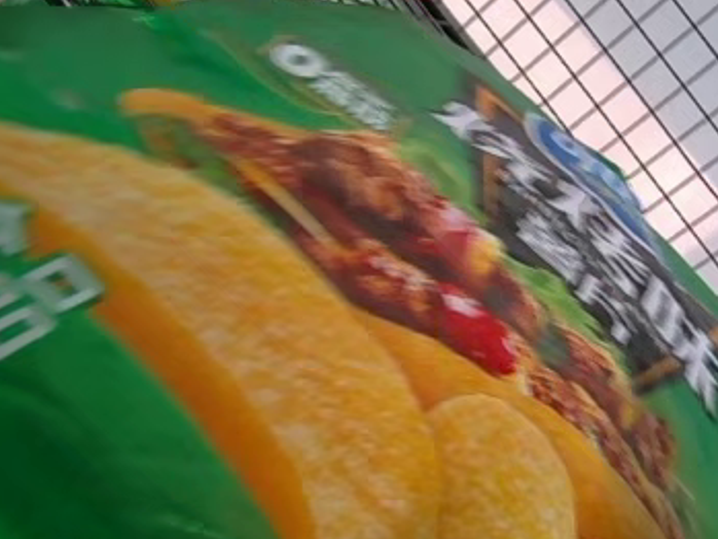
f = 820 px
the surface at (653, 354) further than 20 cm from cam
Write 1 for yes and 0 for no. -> 0
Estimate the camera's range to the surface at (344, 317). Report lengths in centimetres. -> 9.5 cm or so.
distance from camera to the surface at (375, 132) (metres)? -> I'd say 0.134 m.
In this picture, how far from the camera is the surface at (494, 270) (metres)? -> 0.125 m from the camera.
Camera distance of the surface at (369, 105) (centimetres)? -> It's about 14.1 cm away.
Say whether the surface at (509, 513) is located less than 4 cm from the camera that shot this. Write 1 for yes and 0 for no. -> 0
